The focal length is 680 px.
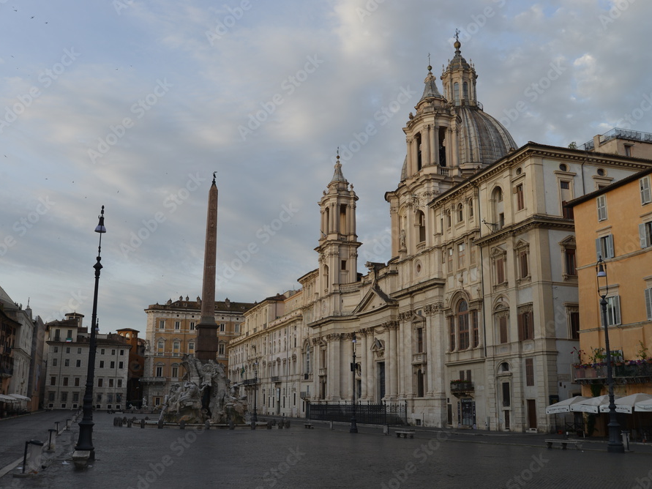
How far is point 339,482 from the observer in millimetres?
15502

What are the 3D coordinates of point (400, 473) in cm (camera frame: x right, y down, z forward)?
(190, 585, 1734)

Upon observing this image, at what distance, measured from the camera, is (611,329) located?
109ft

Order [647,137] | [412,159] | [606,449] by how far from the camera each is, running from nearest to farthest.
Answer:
[606,449], [647,137], [412,159]

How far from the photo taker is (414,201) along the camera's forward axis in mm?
57318

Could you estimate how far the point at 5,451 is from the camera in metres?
23.6

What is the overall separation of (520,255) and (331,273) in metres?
36.1

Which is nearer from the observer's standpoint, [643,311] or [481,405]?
[643,311]

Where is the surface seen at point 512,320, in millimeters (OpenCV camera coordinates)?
(11482, 4705, 41837)

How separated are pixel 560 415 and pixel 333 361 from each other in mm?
37512

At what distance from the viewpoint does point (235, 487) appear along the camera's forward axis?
14077 millimetres

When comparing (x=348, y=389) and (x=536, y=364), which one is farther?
(x=348, y=389)

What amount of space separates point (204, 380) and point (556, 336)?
2162 cm

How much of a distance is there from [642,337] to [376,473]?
19216mm

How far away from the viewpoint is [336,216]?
78.6 m

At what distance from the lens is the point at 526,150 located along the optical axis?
41435mm

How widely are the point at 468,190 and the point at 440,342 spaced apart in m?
11.5

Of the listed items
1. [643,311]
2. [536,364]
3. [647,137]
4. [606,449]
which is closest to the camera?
[606,449]

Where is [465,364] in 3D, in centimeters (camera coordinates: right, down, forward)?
(965, 826, 4695)

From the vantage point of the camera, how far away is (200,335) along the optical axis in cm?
4359

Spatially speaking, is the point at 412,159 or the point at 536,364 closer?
the point at 536,364

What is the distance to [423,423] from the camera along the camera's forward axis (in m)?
52.2

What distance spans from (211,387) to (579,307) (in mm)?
22856
